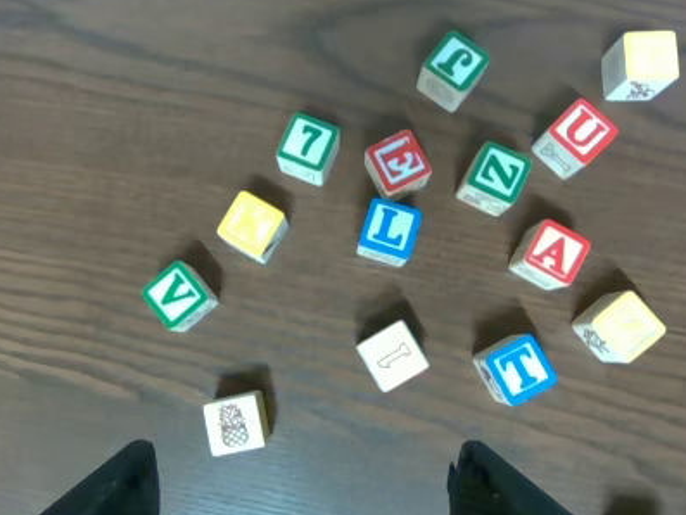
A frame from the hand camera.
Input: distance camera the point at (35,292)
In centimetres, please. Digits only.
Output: 34.7
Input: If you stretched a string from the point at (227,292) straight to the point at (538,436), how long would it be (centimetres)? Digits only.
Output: 20.7
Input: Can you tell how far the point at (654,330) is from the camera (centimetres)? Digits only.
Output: 31.9
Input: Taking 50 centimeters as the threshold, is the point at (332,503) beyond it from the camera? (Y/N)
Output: N
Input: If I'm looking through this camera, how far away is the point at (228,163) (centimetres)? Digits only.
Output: 36.3
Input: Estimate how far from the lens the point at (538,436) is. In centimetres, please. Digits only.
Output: 33.9
